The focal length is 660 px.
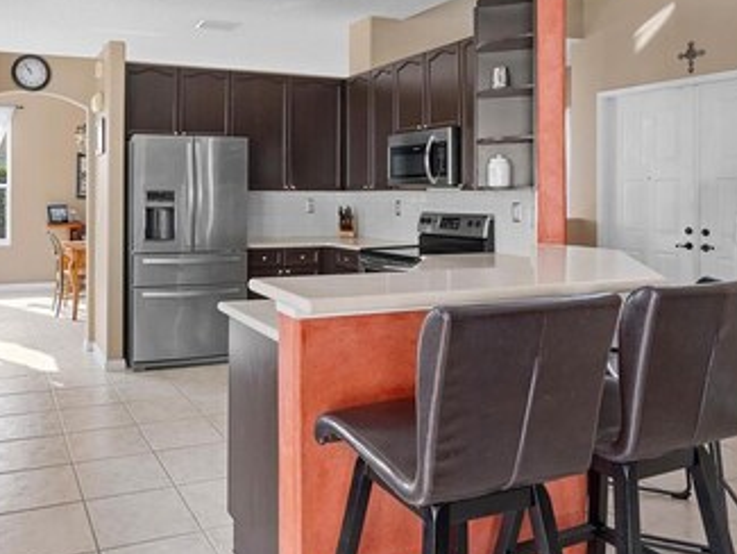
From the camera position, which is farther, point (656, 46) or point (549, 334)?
point (656, 46)

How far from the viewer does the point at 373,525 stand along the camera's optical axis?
198 cm

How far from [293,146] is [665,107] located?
3005 mm

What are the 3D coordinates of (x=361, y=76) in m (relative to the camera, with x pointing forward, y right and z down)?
(5.65, -0.08, -1.72)

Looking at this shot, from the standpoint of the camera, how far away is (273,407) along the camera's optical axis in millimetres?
1971

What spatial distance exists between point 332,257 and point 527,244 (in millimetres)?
1508

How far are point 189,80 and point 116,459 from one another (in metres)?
3.05

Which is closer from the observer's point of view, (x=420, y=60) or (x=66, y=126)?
(x=420, y=60)

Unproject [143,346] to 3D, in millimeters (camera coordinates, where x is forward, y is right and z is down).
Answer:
(4714, -1647, 511)

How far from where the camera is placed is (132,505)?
2749 mm

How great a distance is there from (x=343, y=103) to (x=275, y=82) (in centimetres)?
69

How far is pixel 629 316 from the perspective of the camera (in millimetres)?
1723

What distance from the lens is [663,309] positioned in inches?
66.5

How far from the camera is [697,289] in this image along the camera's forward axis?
1725mm

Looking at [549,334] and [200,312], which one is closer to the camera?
[549,334]

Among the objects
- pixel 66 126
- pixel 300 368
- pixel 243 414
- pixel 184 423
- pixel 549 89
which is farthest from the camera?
pixel 66 126

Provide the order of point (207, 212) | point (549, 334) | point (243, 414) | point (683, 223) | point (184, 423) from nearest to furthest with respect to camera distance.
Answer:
1. point (549, 334)
2. point (243, 414)
3. point (184, 423)
4. point (207, 212)
5. point (683, 223)

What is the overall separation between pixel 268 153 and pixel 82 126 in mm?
3921

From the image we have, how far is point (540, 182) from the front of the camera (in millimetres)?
3177

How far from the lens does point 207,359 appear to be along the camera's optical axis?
502 cm

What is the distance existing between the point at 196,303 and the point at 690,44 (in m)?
4.32

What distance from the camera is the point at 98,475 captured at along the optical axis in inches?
117

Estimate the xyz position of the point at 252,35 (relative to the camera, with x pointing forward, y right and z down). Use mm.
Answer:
(6460, -1176, -2460)
